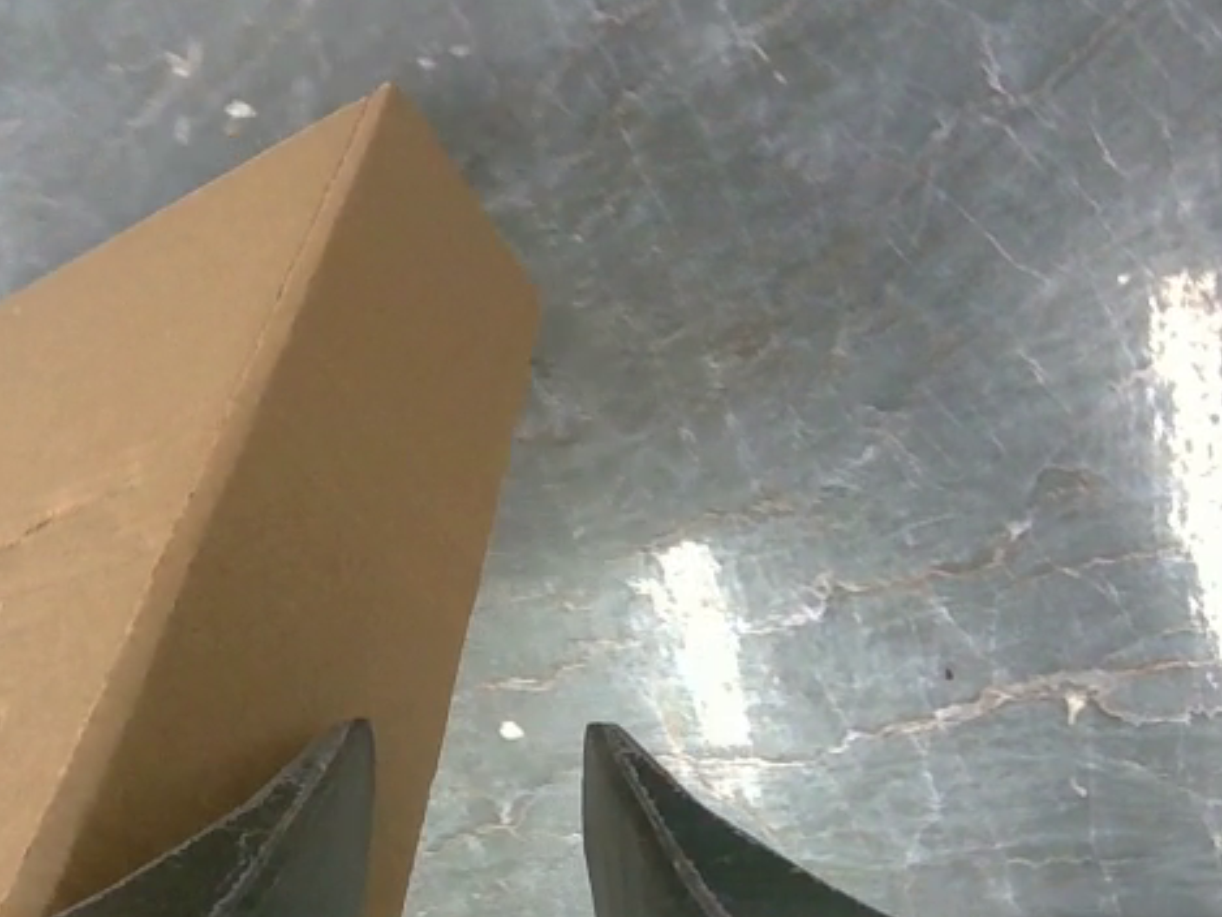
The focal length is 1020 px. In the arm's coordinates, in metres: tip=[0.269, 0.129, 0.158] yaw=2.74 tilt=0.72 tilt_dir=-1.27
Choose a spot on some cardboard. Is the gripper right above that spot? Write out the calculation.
Cardboard: at (24, 608)
Spot straight below the gripper: (747, 518)
Error right in the picture ~ -0.068 m
Error up in the picture ~ 0.016 m, after correcting for the viewing angle (in raw pixels, the point is below the landing spot)
Picture right, in the arm's axes = (cos(yaw), sin(yaw)) = (cos(2.74), sin(2.74)) = (-0.920, 0.391)
Picture up, in the arm's axes = (-sin(yaw), cos(yaw)) = (-0.391, -0.920)
Move = error right * picture right + error up * picture up = -0.068 * (-0.920, 0.391) + 0.016 * (-0.391, -0.920) = (0.056, -0.041) m
New position = tip + move = (0.269, 0.129) + (0.056, -0.041) = (0.325, 0.088) m
Distance to move = sqrt(0.056**2 + (-0.041)**2) = 0.069 m
Lined up (within 0.02 m)? 0.069 >= 0.02, so no
